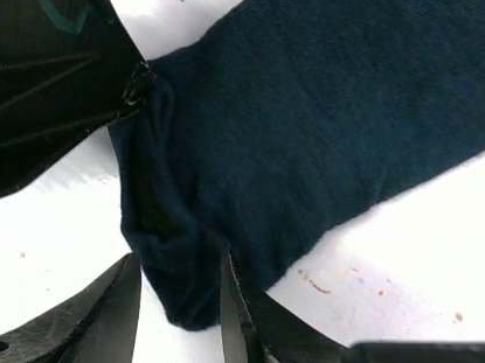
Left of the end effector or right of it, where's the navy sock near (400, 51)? Easy: right.
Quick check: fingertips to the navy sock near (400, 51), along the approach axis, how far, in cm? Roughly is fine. 5 cm more.
